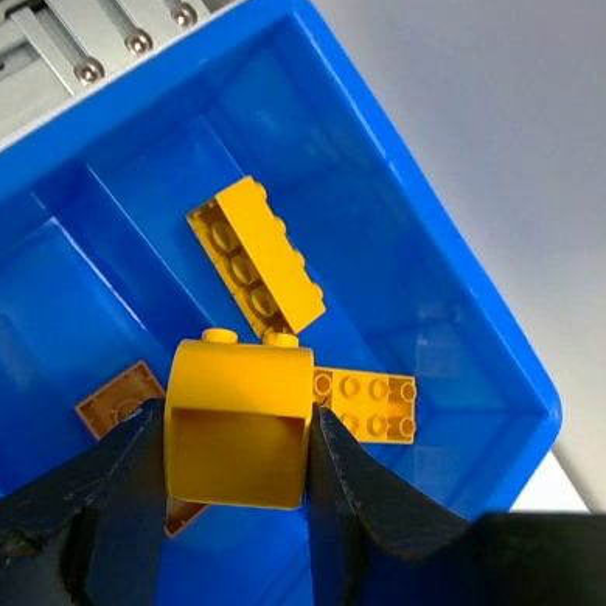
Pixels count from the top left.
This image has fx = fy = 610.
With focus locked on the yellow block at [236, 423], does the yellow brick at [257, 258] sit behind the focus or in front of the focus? Behind the focus
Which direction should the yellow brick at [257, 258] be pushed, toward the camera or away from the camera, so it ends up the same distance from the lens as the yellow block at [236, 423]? Toward the camera
